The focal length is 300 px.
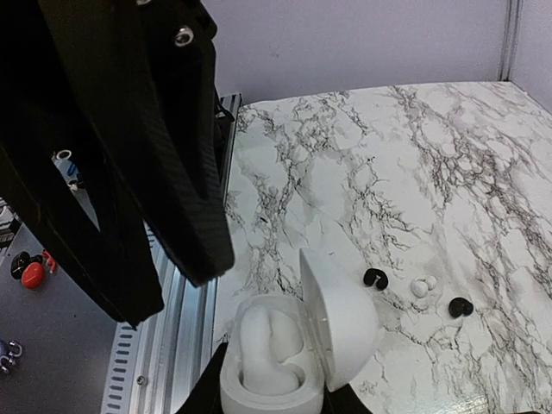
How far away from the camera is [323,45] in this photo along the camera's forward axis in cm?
58.6

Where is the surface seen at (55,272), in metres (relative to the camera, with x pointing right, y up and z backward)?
(-0.343, -0.108, -0.387)

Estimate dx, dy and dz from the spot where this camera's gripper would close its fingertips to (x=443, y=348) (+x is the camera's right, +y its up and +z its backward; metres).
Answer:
(0.163, -0.082, -0.131)

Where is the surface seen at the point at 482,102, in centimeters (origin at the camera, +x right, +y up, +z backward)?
(45.3, 21.8, -49.3)

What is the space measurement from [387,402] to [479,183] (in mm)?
317

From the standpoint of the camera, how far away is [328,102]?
574 mm

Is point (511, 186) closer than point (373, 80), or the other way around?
point (511, 186)

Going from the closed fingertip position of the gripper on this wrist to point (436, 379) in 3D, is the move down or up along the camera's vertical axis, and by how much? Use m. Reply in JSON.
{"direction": "down", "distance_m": 0.104}

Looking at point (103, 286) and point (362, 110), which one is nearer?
point (103, 286)

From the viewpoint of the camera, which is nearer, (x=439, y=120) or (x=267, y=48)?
(x=439, y=120)

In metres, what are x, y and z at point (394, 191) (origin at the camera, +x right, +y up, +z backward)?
(0.167, 0.019, -0.373)

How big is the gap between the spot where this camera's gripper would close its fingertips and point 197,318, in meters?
0.234

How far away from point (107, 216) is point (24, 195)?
2.9cm

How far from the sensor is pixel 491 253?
276mm

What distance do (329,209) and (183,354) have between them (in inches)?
9.62

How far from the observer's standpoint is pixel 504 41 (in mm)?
530

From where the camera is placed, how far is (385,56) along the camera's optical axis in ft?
1.965

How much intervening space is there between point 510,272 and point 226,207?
14.76 inches

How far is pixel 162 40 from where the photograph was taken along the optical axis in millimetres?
71

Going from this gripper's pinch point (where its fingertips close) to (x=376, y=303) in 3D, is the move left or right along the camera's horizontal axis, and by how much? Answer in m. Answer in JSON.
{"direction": "right", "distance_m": 0.107}

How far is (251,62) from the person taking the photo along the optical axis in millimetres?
619

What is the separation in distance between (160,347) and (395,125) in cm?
48.8

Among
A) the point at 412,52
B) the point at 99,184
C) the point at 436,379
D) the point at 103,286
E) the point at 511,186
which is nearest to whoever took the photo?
the point at 103,286

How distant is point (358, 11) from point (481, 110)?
0.331 meters

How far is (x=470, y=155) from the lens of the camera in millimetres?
391

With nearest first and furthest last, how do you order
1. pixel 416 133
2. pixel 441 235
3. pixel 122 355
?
1. pixel 122 355
2. pixel 441 235
3. pixel 416 133

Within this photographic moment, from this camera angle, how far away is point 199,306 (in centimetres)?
31.2
